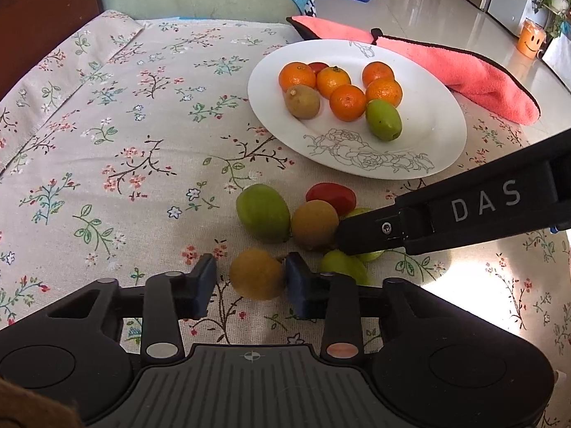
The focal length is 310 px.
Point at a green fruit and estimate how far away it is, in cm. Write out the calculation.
Location: (261, 213)
Edges: (250, 186), (278, 242)
Span in the image = sqrt((278 - 250)^2 + (242 - 186)^2) = 63 px
True span ≈ 3.5 cm
Depth = focal length * true span / span in the image = 310 * 3.5 / 63 = 17.2 cm
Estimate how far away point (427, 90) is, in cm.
26.8
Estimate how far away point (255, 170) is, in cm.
21.1
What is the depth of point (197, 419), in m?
0.042
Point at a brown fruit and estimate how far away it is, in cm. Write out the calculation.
Location: (314, 223)
Edges: (313, 250), (317, 199)
Span in the image = sqrt((317 - 313)^2 + (250 - 199)^2) = 51 px
True span ≈ 2.8 cm
Depth = focal length * true span / span in the image = 310 * 2.8 / 51 = 17.0 cm
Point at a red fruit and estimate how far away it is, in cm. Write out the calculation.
Location: (331, 196)
Edges: (311, 186), (355, 207)
Span in the image = sqrt((355 - 311)^2 + (207 - 186)^2) = 49 px
True span ≈ 3.0 cm
Depth = focal length * true span / span in the image = 310 * 3.0 / 49 = 19.0 cm
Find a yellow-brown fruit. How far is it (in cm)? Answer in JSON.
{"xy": [257, 273], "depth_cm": 13.6}
